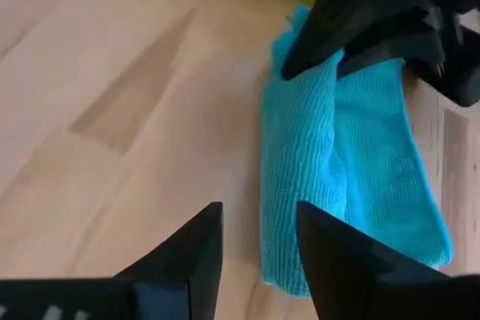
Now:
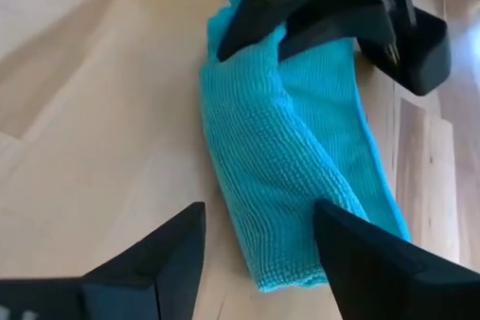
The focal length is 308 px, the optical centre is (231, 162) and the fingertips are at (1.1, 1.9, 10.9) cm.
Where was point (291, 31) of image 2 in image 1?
[349, 53]
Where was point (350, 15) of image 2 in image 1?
[403, 39]
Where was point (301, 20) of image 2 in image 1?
[359, 44]
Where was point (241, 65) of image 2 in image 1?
[301, 86]
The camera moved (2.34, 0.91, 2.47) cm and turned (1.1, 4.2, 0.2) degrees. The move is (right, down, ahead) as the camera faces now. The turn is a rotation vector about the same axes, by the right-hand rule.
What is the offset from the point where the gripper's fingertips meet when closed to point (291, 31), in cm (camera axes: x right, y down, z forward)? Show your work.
Match in image 1: (349, 53)
Lens distortion: small
Corrected for the turn = (349, 53) rotated by (-1.1, -4.2, -0.2) degrees = (323, 62)
Disparity in x = 323 - 291 = 32 px
Pixels from centre = 323 - 231 = 92 px
Depth = (focal length · move right - pixels from centre · move ahead) / disparity = (308 · 2.34 - 92 · 2.47) / 32 = (720.72 - 227.24) / 32 = 493.48 / 32 = 15.4 cm
Right of the camera = (x - centre x) · depth / focal length = (291 - 231) · 15.4 / 308 = 3.0 cm
Down from the camera = (y - centre y) · depth / focal length = (31 - 162) · 15.4 / 308 = -6.6 cm
From the fingertips = (right, down, depth) - fingertips = (3.0, -6.6, 15.4) - (1.1, 1.9, 10.9) = (1.9, -8.5, 4.5) cm
Between the fingers? no
